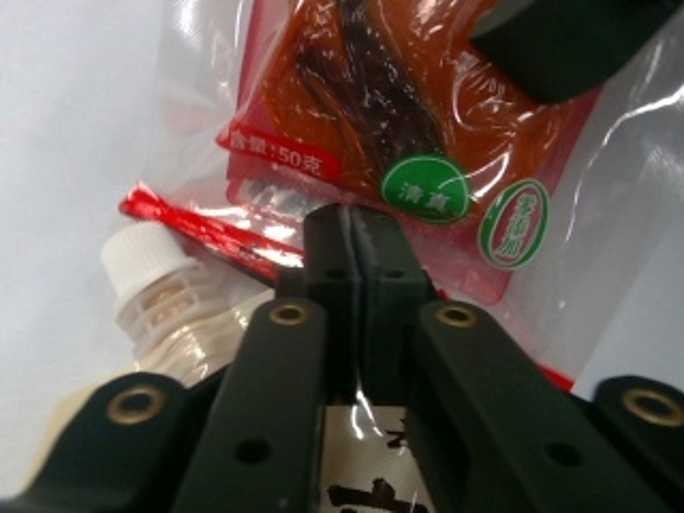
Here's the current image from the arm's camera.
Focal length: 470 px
1. Estimate the true distance between the point at [353, 417] and the white-capped little bottle at [148, 281].
(A) 20.5 centimetres
(B) 42.7 centimetres
(C) 4.7 centimetres
(D) 9.8 centimetres
C
2. Estimate the true distance between the point at [496, 289] and the point at [187, 370].
(A) 10.7 centimetres
(B) 17.2 centimetres
(C) 4.2 centimetres
(D) 6.7 centimetres
D
3. Estimate the true distance between the point at [131, 443] and the point at [556, 351].
(A) 18.0 centimetres
(B) 36.2 centimetres
(C) 72.9 centimetres
(D) 8.9 centimetres
D
4. Estimate the true distance between the point at [144, 236] and the point at [176, 45].
(A) 15.2 centimetres
(B) 27.6 centimetres
(C) 8.3 centimetres
(D) 4.6 centimetres
C
